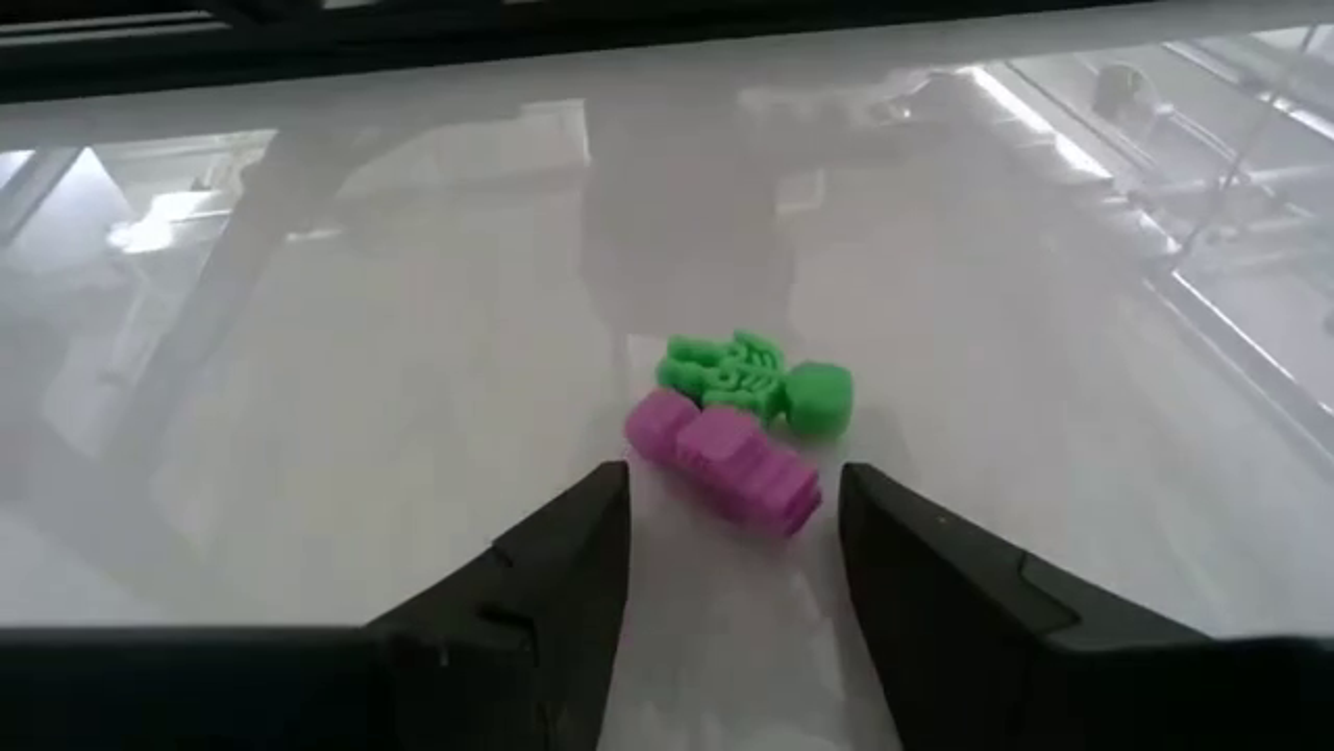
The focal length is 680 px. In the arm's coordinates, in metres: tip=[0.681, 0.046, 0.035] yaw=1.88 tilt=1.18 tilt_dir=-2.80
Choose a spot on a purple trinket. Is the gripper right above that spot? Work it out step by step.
Purple trinket: pixel (724, 464)
Spot straight below the gripper: (734, 493)
Offset right in the picture ≈ -0.001 m
Offset up in the picture ≈ 0.003 m
Picture right, in the arm's axes = (cos(yaw), sin(yaw)) = (cos(1.88), sin(1.88)) = (-0.304, 0.953)
Picture up, in the arm's axes = (-sin(yaw), cos(yaw)) = (-0.953, -0.304)
Move = offset right × picture right + offset up × picture up = -0.001 × (-0.304, 0.953) + 0.003 × (-0.953, -0.304) = (-0.003, -0.002) m
New position = tip + move = (0.681, 0.046) + (-0.003, -0.002) = (0.678, 0.044) m
Distance to move = √((-0.003)² + (-0.002)²) = 0.004 m
Lined up (within 0.02 m)? 0.004 < 0.02, so yes
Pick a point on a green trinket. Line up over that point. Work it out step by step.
Green trinket: pixel (749, 386)
Spot straight below the gripper: (734, 493)
Offset right in the picture ≈ 0.004 m
Offset up in the picture ≈ 0.022 m
Picture right, in the arm's axes = (cos(yaw), sin(yaw)) = (cos(1.88), sin(1.88)) = (-0.304, 0.953)
Picture up, in the arm's axes = (-sin(yaw), cos(yaw)) = (-0.953, -0.304)
Move = offset right × picture right + offset up × picture up = 0.004 × (-0.304, 0.953) + 0.022 × (-0.953, -0.304) = (-0.022, -0.003) m
New position = tip + move = (0.681, 0.046) + (-0.022, -0.003) = (0.659, 0.043) m
Distance to move = √((-0.022)² + (-0.003)²) = 0.022 m
Lined up before moving (within 0.02 m)? 0.022 ≥ 0.02, so no
